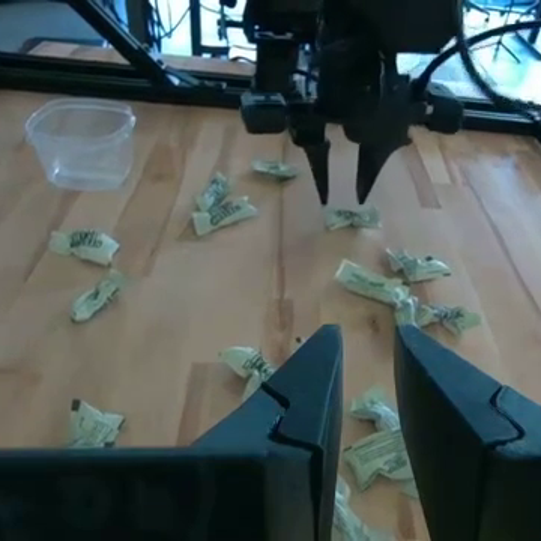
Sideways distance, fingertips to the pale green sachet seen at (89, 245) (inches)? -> 7.9 inches to the left
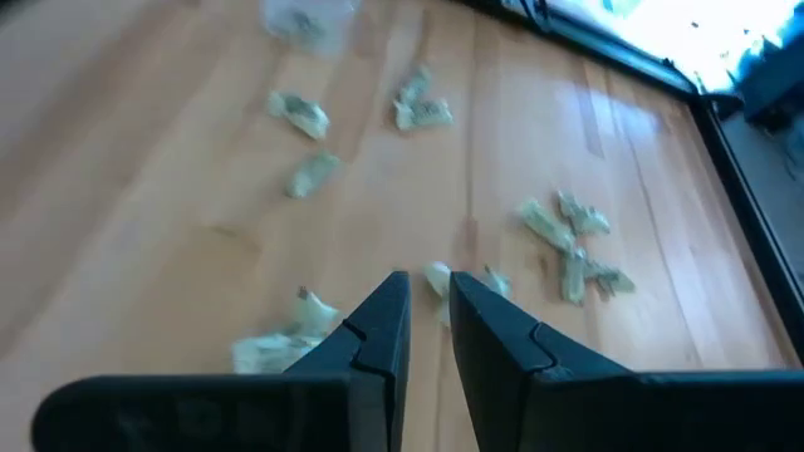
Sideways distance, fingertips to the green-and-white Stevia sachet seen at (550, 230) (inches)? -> 4.7 inches to the right
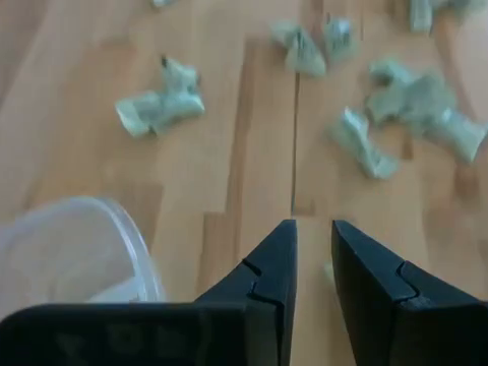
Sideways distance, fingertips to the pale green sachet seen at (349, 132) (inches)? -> 1.2 inches to the right
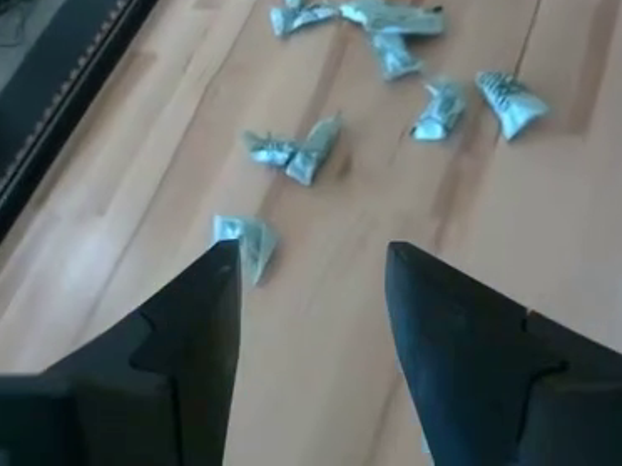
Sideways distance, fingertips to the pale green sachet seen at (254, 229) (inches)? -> 0.7 inches to the left
